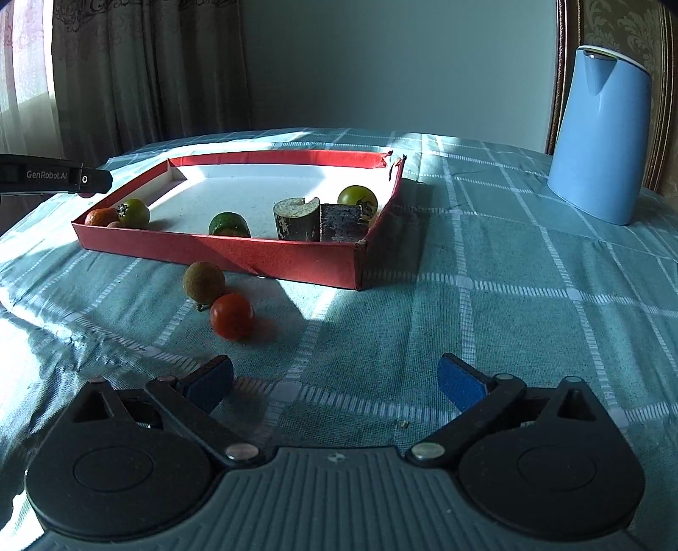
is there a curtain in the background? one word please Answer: yes
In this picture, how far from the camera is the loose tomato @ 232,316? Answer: ~16.6 cm
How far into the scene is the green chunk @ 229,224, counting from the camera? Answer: ~23.0 cm
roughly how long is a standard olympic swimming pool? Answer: 50 metres
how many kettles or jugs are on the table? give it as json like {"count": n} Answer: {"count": 1}
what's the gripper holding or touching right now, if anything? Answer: nothing, it's empty
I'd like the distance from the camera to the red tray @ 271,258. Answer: ~20.2 cm
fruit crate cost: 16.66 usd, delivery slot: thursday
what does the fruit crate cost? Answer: 16.66 usd
